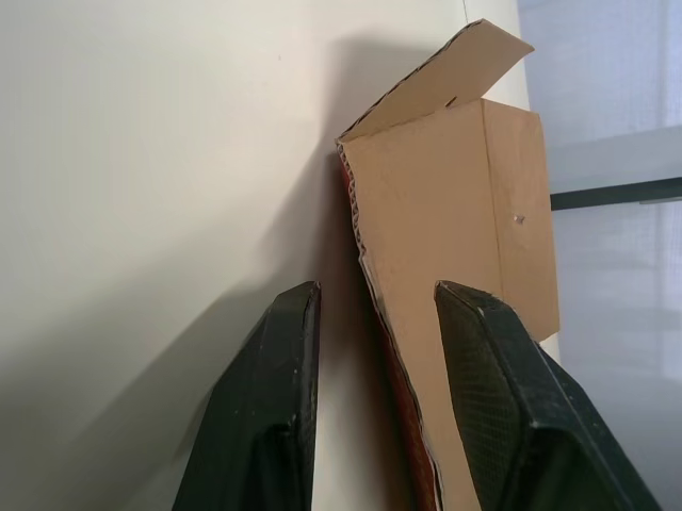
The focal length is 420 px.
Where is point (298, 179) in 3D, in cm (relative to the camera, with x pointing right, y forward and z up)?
(-1.1, 10.9, 2.0)

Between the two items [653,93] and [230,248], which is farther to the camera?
[653,93]

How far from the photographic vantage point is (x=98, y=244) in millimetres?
70

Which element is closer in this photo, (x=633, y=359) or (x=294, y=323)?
(x=294, y=323)

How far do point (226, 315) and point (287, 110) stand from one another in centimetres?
5.5

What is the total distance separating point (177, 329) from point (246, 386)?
0.02 meters

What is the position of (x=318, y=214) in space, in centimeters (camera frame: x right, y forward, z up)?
(-0.7, 11.4, 1.1)

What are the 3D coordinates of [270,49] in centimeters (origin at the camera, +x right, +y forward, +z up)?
(-1.8, 10.5, 5.2)

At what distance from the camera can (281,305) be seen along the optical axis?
0.08 meters

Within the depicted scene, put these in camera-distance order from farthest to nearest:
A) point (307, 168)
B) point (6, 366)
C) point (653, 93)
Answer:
1. point (653, 93)
2. point (307, 168)
3. point (6, 366)

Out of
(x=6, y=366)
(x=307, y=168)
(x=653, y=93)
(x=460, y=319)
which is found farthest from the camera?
(x=653, y=93)

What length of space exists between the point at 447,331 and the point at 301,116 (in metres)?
0.07

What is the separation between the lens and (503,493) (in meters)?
0.06

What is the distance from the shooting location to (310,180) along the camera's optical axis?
4.46 inches

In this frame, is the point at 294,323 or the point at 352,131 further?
the point at 352,131

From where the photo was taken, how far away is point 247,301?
0.304 ft

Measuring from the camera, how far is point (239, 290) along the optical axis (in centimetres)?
9.1

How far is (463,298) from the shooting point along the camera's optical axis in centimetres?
8.3

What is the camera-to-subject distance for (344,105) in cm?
12.7

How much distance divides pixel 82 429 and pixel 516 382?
0.224ft

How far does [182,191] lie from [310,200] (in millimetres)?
38

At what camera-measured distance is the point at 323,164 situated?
118 millimetres
